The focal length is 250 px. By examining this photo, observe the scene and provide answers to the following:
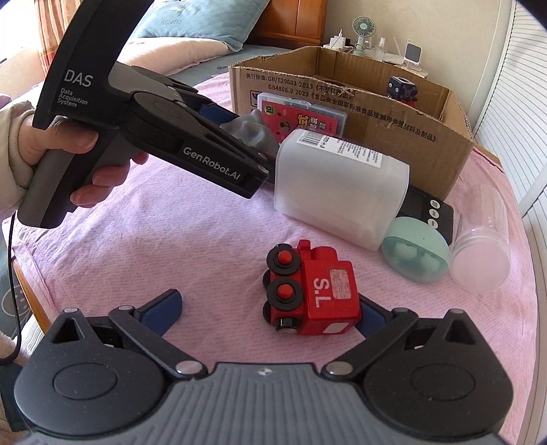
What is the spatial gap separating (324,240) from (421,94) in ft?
1.157

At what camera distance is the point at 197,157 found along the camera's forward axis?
121 mm

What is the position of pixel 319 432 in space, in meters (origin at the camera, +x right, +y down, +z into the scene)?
(0.010, 0.037, 0.037)

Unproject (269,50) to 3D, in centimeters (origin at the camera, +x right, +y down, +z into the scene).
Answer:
(2.1, -79.5, 89.0)

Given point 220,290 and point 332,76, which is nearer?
point 220,290

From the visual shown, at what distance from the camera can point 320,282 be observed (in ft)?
0.415

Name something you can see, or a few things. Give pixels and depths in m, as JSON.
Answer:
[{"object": "red toy train", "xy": [309, 294], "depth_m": 0.121}, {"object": "white plastic jar", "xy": [338, 185], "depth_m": 0.148}]

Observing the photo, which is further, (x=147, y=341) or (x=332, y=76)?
(x=332, y=76)

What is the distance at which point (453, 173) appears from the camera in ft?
0.581

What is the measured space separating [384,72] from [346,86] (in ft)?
0.245

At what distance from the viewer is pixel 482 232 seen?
13.2cm

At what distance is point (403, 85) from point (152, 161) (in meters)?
0.351

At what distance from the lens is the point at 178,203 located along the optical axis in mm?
204

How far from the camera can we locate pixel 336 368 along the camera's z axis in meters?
0.056

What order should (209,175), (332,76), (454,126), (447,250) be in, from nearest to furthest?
(209,175), (447,250), (454,126), (332,76)

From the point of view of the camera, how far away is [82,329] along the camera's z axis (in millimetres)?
64

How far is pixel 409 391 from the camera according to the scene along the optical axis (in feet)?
0.140

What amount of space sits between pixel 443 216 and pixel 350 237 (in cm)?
10.5
